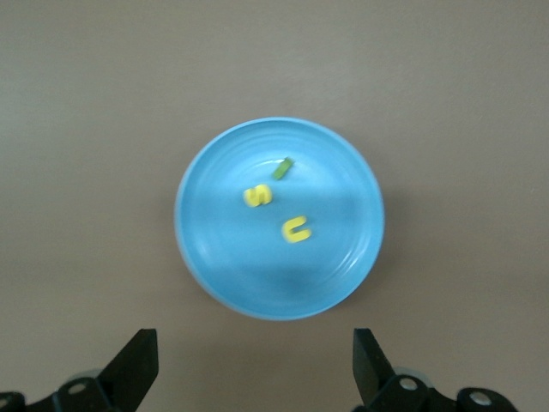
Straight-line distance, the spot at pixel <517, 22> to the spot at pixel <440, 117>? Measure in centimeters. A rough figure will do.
Straight line: 10 cm.
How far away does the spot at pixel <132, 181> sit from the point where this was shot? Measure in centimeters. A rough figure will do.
35 cm.
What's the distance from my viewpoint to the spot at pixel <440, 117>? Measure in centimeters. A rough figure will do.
The camera is 31 cm from the spot at pixel <440, 117>.
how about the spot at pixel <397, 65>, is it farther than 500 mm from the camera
No.
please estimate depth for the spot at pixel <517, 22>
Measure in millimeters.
The spot at pixel <517, 22> sits about 291 mm away.
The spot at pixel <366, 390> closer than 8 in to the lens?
Yes.
